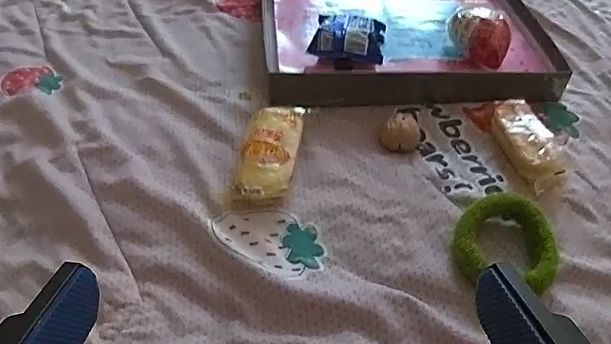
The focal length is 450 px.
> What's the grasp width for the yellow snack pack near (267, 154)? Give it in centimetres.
Approximately 4.0 cm
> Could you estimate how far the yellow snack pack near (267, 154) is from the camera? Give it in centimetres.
Approximately 31.5 cm
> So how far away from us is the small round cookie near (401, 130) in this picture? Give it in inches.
Approximately 13.9 in
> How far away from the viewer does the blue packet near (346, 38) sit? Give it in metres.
Approximately 0.412 m
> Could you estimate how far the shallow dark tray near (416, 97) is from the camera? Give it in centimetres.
Approximately 39.6 cm
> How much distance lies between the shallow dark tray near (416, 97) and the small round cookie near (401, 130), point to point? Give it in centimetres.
Approximately 5.8 cm
